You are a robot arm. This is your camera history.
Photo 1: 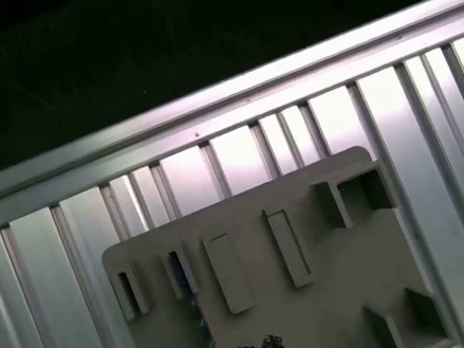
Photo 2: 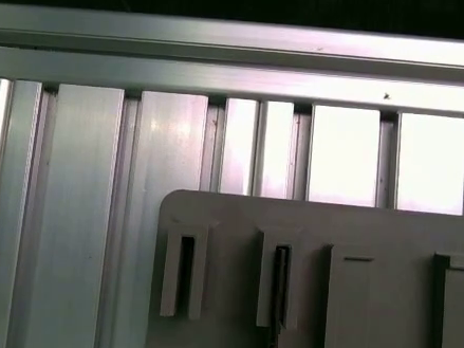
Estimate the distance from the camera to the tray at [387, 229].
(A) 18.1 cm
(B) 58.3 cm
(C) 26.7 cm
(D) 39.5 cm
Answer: A
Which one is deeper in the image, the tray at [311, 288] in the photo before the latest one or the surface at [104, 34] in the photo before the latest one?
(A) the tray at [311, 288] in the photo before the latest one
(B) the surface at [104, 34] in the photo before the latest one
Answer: B
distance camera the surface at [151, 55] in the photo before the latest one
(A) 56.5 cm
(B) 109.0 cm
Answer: B
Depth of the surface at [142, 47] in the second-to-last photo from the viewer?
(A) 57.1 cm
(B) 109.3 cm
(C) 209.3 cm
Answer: B
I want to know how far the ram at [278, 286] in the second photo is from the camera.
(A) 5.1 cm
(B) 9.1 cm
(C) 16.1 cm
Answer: C
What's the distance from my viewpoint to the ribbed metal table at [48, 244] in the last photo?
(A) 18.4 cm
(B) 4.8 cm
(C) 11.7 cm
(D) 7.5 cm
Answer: A
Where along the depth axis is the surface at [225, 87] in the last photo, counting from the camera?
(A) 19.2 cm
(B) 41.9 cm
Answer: A
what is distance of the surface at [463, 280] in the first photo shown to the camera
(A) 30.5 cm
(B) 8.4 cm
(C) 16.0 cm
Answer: A
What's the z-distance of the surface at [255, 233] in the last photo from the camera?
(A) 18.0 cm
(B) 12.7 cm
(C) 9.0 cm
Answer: A
